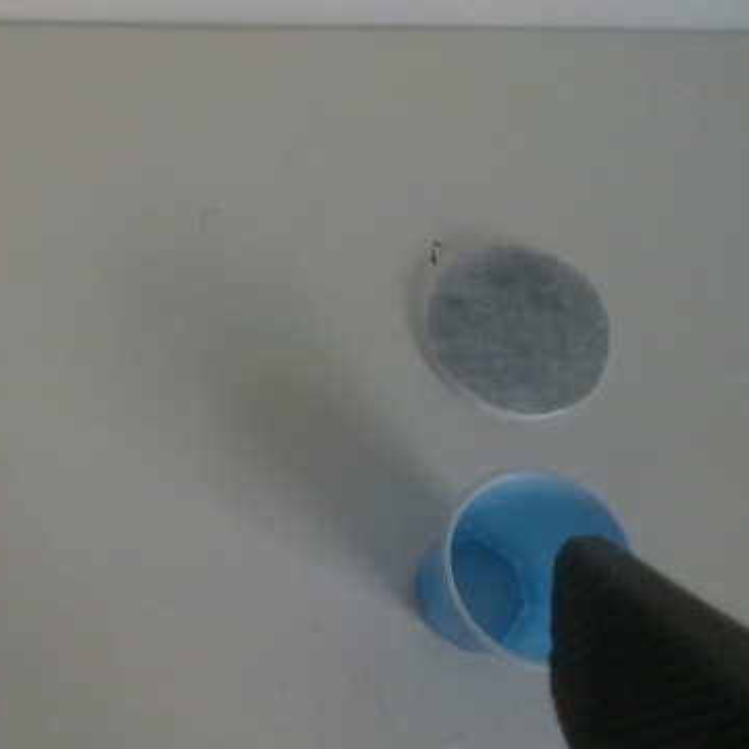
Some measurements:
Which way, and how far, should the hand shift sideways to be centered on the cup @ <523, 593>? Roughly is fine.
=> Right by 12 cm
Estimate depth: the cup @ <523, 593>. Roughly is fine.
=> Approx. 40 cm
